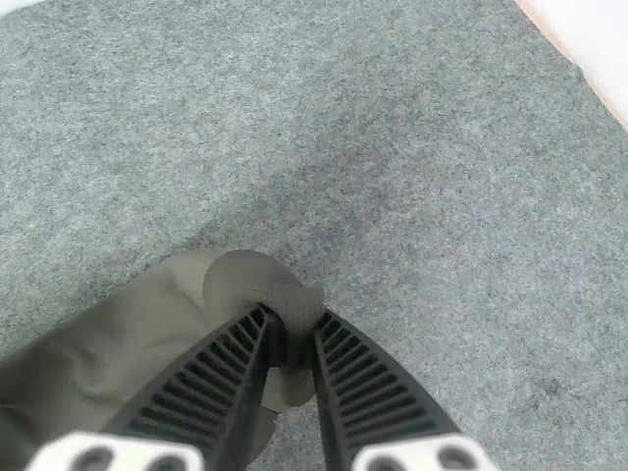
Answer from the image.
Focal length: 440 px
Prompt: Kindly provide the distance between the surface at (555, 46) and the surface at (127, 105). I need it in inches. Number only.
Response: 14.9

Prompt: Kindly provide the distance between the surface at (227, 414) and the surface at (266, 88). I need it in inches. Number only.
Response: 13.0

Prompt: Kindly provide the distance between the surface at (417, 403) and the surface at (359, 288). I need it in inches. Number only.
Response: 9.9

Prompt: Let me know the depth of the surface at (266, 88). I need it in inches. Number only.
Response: 14.8

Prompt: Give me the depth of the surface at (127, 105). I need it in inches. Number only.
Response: 14.4

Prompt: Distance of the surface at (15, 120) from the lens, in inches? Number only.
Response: 14.0

